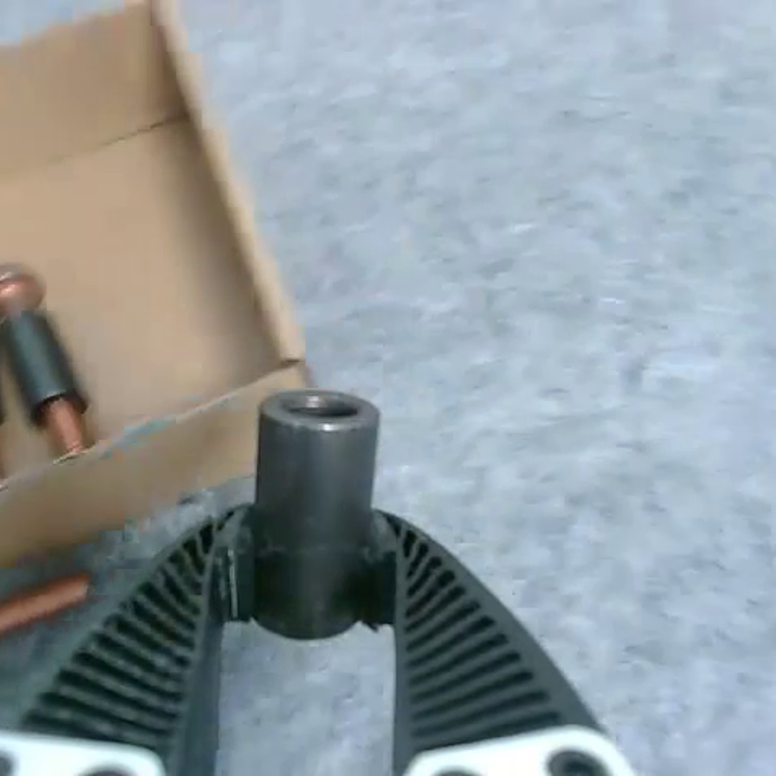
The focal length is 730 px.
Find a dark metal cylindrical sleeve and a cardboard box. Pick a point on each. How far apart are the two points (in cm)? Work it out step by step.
Dark metal cylindrical sleeve: at (311, 518), depth ≈ 11.0 cm
Cardboard box: at (67, 154), depth ≈ 28.0 cm
Gap in the image plane ≈ 14.9 cm
Depth gap = 28.0 − 11.0 = 17.0 cm
Total distance = √(gap in the image plane² + depth gap²) = √(14.9² + 17.0²) = 22.6 cm
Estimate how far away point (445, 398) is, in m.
0.219
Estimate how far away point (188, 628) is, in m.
0.096
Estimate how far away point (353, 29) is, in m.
0.298
